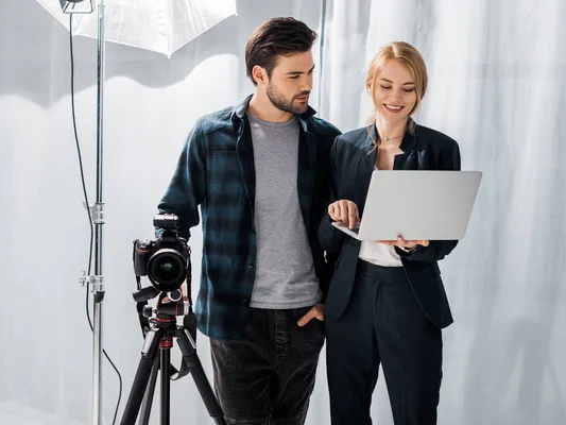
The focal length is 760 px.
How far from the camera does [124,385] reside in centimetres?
271

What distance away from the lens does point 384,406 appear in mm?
2330

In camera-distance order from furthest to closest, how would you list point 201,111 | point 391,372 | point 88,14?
point 201,111
point 88,14
point 391,372

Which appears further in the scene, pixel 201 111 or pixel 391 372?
pixel 201 111

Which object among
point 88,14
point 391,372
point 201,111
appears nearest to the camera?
point 391,372

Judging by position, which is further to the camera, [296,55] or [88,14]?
[88,14]

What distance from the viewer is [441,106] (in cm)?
221

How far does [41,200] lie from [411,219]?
1661mm

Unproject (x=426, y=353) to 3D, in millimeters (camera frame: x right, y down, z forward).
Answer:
(313, 308, 1659)

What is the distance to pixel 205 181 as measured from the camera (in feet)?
6.02

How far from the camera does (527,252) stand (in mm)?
2172

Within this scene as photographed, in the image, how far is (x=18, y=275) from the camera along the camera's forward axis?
2.78 meters

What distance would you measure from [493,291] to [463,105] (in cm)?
55

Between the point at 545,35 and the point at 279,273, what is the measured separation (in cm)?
103

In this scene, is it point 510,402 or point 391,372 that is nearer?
point 391,372

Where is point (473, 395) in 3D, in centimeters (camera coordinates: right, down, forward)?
(57, 55, 227)

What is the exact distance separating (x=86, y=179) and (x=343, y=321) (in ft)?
4.43

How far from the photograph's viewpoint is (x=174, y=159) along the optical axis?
8.48 feet

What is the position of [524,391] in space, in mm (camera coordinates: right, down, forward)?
(705, 523, 2219)

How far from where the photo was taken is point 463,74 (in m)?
2.18

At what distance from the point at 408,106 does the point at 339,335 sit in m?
0.53

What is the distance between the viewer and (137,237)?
2.66 m

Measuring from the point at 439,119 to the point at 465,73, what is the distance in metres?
0.15
